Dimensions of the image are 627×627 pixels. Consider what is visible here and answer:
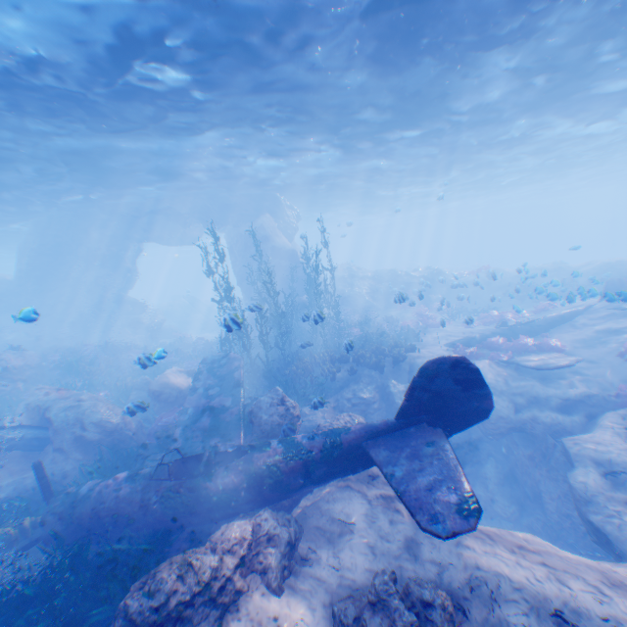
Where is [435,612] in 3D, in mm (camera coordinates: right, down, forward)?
(1555, 3815, 3996)

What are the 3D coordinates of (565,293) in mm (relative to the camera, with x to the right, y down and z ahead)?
(19237, -1531, 23906)

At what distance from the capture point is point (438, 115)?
1669 centimetres

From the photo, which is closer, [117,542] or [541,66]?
[117,542]

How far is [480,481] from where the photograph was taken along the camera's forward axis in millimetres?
13586

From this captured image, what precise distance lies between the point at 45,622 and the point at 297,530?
433cm

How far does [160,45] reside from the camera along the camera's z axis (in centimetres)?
932

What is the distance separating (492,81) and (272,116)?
9.91 metres

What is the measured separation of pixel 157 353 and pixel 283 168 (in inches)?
701

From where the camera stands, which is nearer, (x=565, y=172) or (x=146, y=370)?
(x=146, y=370)

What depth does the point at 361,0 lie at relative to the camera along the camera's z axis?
863cm

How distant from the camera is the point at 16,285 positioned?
28.1 m

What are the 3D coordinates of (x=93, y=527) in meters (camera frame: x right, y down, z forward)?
(-5.04, 4.91, 7.18)

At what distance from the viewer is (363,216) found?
174 ft

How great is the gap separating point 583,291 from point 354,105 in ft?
41.0

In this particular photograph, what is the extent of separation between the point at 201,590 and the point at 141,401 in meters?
5.70

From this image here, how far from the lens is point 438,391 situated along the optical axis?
6.57m

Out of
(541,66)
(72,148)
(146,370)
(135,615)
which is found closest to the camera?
(135,615)

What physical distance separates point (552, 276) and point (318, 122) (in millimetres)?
23854

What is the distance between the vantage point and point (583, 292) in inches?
477

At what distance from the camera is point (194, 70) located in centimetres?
1061

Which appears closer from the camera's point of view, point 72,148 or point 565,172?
point 72,148

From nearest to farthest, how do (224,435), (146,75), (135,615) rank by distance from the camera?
(135,615), (224,435), (146,75)
